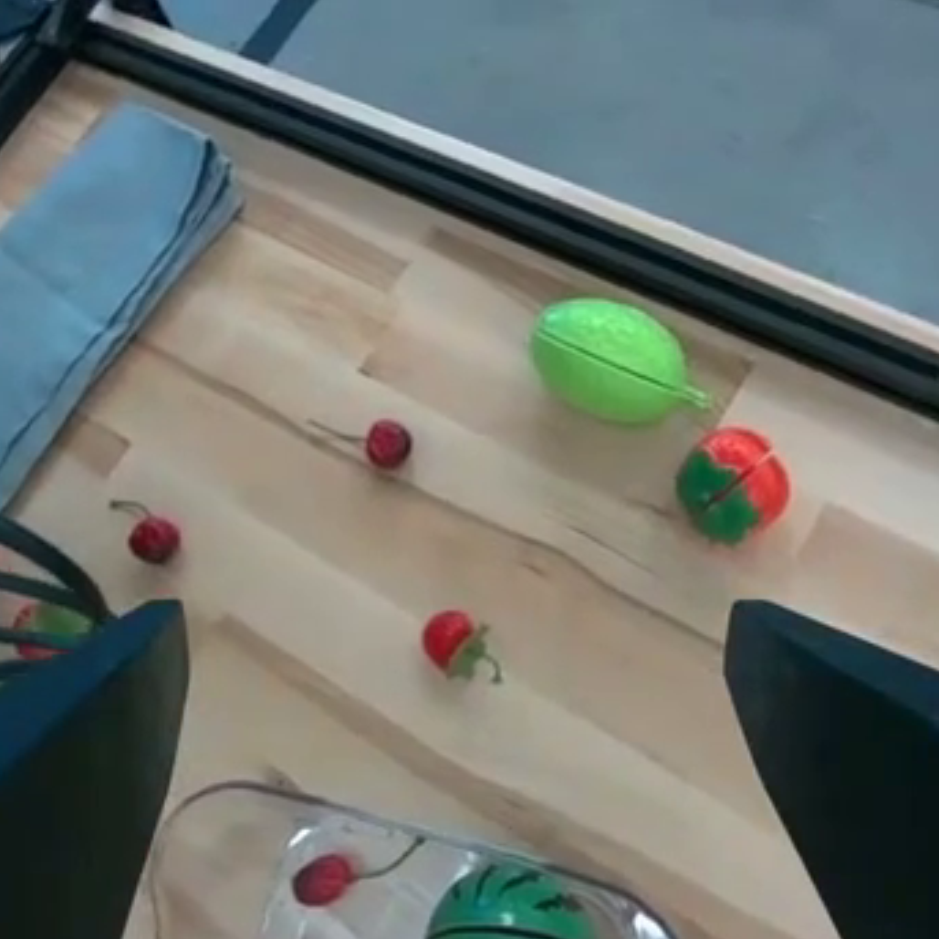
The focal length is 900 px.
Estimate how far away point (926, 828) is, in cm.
7.5
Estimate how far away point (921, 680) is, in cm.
8.3
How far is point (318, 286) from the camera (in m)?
0.46
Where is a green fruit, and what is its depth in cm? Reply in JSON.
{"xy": [614, 359], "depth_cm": 37.4}
